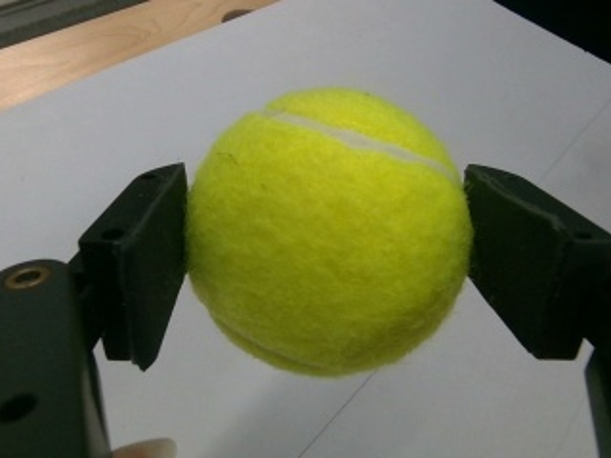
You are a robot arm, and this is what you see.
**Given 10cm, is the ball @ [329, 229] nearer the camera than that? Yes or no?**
yes

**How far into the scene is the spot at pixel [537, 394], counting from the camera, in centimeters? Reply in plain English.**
Measured from the camera, the spot at pixel [537, 394] is 23.0cm away.

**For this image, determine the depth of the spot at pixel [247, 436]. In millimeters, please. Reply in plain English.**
The depth of the spot at pixel [247, 436] is 195mm.

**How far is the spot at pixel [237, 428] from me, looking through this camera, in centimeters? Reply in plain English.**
The camera is separated from the spot at pixel [237, 428] by 19.6cm.

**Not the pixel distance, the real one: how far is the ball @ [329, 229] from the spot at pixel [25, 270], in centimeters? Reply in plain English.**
The 3D distance between the ball @ [329, 229] and the spot at pixel [25, 270] comes to 5.0cm.

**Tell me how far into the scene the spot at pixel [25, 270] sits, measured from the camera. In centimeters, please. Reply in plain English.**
The spot at pixel [25, 270] is at a depth of 6.6cm.

